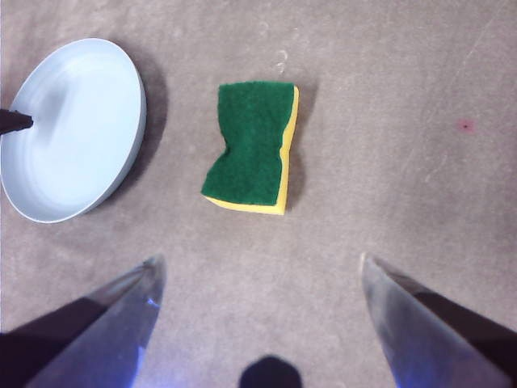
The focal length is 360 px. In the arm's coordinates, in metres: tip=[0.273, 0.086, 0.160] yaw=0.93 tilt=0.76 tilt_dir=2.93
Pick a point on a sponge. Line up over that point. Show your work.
Sponge: at (246, 181)
Going straight down, the gripper lands at: (338, 286)
Gap right in the image ≈ -0.060 m
Gap up in the image ≈ 0.077 m
Image right, in the arm's axes = (cos(yaw), sin(yaw)) = (cos(0.93), sin(0.93)) = (0.598, 0.802)
Image up, in the arm's axes = (-sin(yaw), cos(yaw)) = (-0.802, 0.598)
Move = gap right · image right + gap up · image up = -0.060 · (0.598, 0.802) + 0.077 · (-0.802, 0.598) = (-0.098, -0.002) m
New position = tip + move = (0.273, 0.086) + (-0.098, -0.002) = (0.175, 0.084) m
Length of the move = √((-0.098)² + (-0.002)²) = 0.098 m
Lined up to begin with (within 0.02 m)? 0.098 ≥ 0.02, so no
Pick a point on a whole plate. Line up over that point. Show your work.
Whole plate: at (83, 97)
Going straight down, the gripper lands at: (338, 286)
Gap right in the image ≈ -0.269 m
Gap up in the image ≈ 0.206 m
Image right, in the arm's axes = (cos(yaw), sin(yaw)) = (cos(0.93), sin(0.93)) = (0.598, 0.802)
Image up, in the arm's axes = (-sin(yaw), cos(yaw)) = (-0.802, 0.598)
Move = gap right · image right + gap up · image up = -0.269 · (0.598, 0.802) + 0.206 · (-0.802, 0.598) = (-0.326, -0.093) m
New position = tip + move = (0.273, 0.086) + (-0.326, -0.093) = (-0.053, -0.007) m
Length of the move = √((-0.326)² + (-0.093)²) = 0.339 m
Lined up to begin with (within 0.02 m)? 0.339 ≥ 0.02, so no
